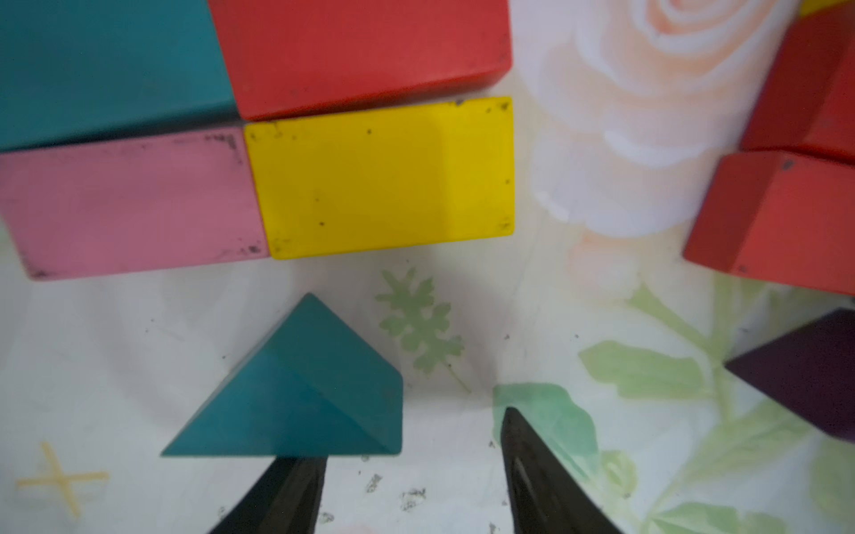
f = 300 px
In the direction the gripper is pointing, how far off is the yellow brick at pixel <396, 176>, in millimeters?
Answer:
About 8 mm.
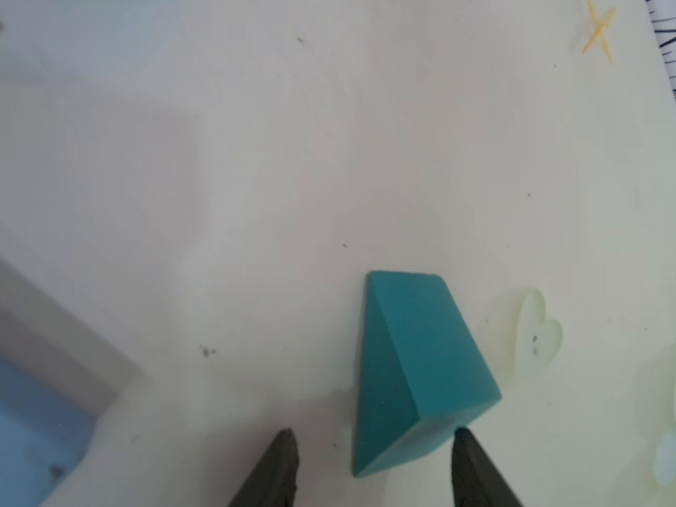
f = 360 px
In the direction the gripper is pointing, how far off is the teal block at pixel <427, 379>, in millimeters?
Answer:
About 7 mm.
